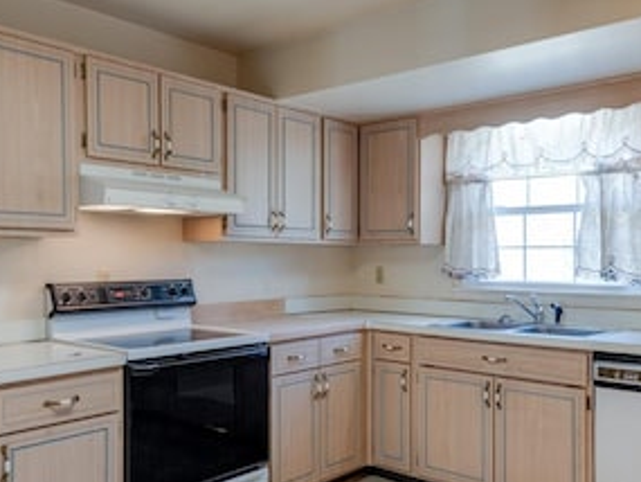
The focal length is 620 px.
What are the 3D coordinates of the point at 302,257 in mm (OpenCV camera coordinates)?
(-127, 123, 4167)

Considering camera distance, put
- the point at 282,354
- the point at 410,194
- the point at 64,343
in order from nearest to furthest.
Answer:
the point at 64,343 → the point at 282,354 → the point at 410,194

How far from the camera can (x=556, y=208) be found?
3.57m

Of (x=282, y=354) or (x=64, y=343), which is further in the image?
(x=282, y=354)

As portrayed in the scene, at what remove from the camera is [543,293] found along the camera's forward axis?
11.7ft

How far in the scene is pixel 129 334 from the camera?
298 cm

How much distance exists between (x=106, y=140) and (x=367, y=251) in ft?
7.09

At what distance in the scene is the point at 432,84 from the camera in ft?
10.7

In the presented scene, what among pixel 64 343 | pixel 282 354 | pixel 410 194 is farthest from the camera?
pixel 410 194

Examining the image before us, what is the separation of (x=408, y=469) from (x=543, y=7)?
2.40 meters

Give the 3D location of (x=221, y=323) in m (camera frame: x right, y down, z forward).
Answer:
(-0.58, 0.49, 3.59)

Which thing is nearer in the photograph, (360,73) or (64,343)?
(64,343)

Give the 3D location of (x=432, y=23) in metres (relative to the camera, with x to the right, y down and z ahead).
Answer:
(0.51, -0.99, 2.95)

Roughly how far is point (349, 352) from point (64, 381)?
1704 mm

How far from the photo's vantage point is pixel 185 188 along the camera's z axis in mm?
2947

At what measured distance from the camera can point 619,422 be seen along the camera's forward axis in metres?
2.74

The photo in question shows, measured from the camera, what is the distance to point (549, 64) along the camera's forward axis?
2962mm

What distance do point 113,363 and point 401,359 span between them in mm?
1691

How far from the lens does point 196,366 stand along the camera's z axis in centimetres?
265

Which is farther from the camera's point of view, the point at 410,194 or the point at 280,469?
the point at 410,194

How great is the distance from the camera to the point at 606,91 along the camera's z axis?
325 centimetres

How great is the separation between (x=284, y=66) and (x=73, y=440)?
7.56 feet

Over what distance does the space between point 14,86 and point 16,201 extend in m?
0.44
